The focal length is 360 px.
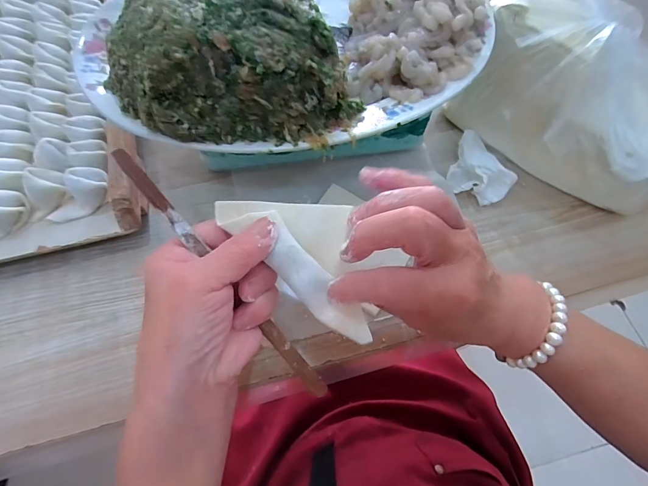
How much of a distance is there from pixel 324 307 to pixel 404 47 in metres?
0.209

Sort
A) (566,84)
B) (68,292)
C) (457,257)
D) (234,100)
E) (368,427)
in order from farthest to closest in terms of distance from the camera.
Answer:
(368,427), (68,292), (566,84), (234,100), (457,257)

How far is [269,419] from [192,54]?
43.6 centimetres

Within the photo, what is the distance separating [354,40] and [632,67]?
0.729 feet

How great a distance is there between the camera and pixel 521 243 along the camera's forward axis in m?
0.344

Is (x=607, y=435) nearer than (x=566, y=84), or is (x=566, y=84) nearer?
(x=607, y=435)

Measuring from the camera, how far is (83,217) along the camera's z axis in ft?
1.046

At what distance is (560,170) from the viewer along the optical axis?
308mm

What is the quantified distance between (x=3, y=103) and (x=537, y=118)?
1.594 feet

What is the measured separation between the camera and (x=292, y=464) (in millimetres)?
435

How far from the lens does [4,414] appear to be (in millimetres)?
264

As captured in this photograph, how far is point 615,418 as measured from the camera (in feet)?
0.789

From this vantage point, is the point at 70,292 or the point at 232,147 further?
the point at 70,292

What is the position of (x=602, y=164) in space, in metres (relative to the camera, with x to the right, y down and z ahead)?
(0.235, -0.066, 0.306)

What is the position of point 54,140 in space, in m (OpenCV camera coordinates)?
(-0.238, -0.090, 0.320)

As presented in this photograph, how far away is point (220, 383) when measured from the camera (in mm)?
205

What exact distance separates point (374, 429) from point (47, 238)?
397 mm

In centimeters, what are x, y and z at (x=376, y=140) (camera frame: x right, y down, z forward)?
(5.1, -10.0, 35.7)

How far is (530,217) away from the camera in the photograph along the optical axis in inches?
13.86

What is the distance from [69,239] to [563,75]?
427 millimetres

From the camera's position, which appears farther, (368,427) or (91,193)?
(368,427)

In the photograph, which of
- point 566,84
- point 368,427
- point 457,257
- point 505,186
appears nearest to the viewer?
point 457,257

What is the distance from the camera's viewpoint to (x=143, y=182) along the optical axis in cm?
20.7
